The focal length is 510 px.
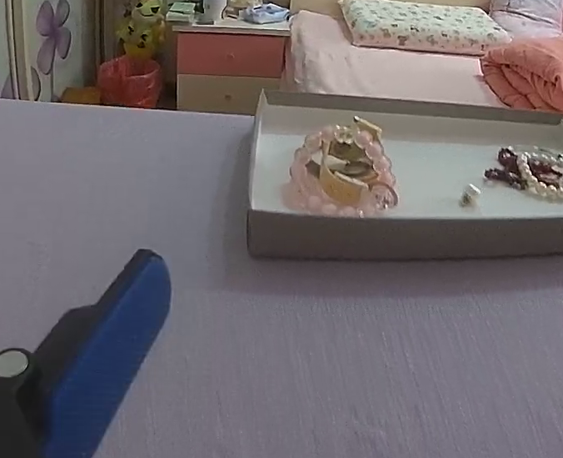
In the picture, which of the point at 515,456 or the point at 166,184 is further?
the point at 166,184

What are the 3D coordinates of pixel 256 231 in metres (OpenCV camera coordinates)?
(-0.015, 0.002, 0.306)

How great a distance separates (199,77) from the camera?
196.1cm

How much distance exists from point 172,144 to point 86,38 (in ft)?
5.953

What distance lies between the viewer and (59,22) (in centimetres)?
164.2

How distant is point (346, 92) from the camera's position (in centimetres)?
140.3

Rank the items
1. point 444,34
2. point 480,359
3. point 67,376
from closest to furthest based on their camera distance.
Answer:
point 67,376 < point 480,359 < point 444,34

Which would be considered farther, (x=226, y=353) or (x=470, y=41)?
(x=470, y=41)

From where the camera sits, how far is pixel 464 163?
43.4 centimetres

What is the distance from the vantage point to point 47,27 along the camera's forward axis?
1551mm

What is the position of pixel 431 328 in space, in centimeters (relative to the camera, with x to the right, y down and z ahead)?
(8.0, 5.7, 27.2)

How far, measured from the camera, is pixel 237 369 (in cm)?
24.7

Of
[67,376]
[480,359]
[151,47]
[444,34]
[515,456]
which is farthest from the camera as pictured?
[151,47]

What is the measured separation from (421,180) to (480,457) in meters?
0.254

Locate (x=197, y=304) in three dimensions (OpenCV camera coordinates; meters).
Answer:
(-0.047, 0.043, 0.283)

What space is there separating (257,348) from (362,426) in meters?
0.068

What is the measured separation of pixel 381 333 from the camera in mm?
270

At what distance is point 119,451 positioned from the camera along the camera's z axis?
202 mm

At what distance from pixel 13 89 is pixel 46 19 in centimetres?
30.1

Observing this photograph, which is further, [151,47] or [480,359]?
[151,47]

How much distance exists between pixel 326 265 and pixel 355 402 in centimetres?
10.3

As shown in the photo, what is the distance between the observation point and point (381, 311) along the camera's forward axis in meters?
0.284

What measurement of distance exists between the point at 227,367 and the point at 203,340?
0.071 feet
